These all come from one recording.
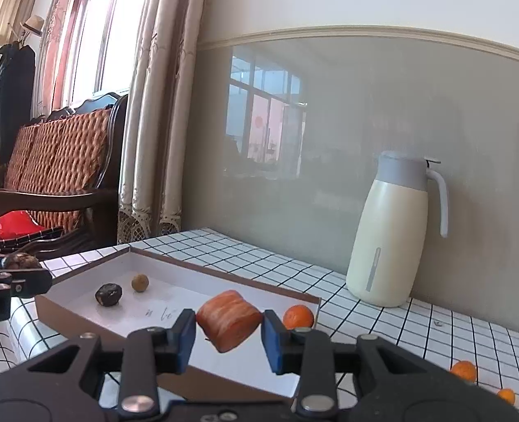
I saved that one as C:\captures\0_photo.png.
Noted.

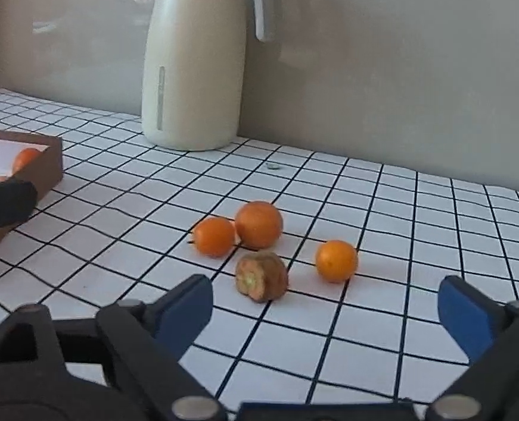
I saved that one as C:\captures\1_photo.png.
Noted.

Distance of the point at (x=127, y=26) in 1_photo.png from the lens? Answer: 25.9in
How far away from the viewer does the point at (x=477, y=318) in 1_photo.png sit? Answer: 4.0in
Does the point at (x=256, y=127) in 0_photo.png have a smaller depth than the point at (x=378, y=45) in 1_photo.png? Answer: no
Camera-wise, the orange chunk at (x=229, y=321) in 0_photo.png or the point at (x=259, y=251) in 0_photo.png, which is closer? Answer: the orange chunk at (x=229, y=321) in 0_photo.png
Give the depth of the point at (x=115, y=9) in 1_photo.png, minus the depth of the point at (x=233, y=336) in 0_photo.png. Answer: 20.9in
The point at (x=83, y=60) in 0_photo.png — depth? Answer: 62.0in
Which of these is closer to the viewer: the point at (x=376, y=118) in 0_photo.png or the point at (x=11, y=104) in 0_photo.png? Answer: the point at (x=376, y=118) in 0_photo.png
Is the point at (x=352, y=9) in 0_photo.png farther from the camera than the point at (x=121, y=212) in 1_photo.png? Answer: yes
